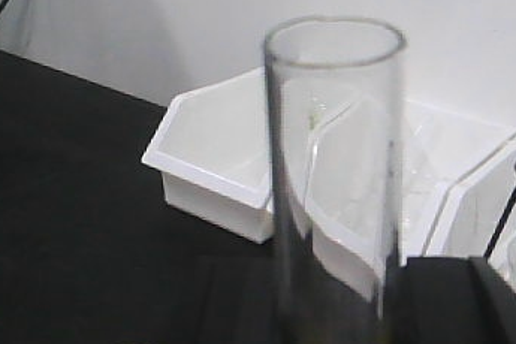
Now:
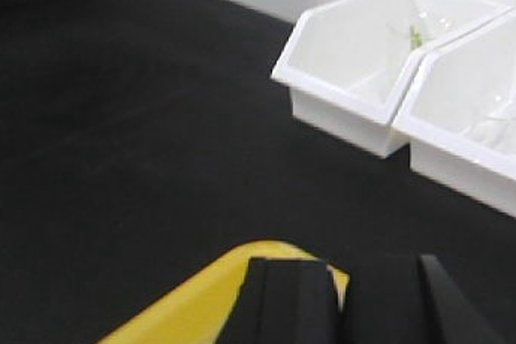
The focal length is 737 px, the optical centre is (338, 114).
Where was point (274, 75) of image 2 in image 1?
[144, 160]
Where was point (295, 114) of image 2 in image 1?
[167, 199]
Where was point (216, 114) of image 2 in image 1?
[80, 203]
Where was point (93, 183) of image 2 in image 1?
out of view
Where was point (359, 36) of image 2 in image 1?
[235, 121]
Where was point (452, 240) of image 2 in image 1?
hidden
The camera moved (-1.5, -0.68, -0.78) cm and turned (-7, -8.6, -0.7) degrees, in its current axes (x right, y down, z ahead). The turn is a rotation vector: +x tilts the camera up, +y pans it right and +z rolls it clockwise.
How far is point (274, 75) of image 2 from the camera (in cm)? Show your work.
Same point in image 1: (144, 160)
Lens distortion: small
With the camera's turn undone = (144, 160) rotated by (7, 8.6, 0.7) degrees = (259, 68)
Shift in x = 259 - 274 = -15 px
Pixels from centre = 259 - 338 = -79 px
Depth = (focal length * move right - pixels from centre * move ahead) / shift = (737 * (-1.5) - (-79) * (-0.78)) / (-15) = (-1105.5 - 61.62) / (-15) = -1167.12 / (-15) = 77.8 cm
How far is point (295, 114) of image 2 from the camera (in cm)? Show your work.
Same point in image 1: (167, 199)
Lens distortion: small
With the camera's turn undone = (167, 199) rotated by (7, 8.6, 0.7) degrees = (281, 106)
Shift in x = 281 - 295 = -14 px
Pixels from centre = 281 - 338 = -57 px
Depth = (focal length * move right - pixels from centre * move ahead) / shift = (737 * (-1.5) - (-57) * (-0.78)) / (-14) = (-1105.5 - 44.46) / (-14) = -1149.96 / (-14) = 82.1 cm
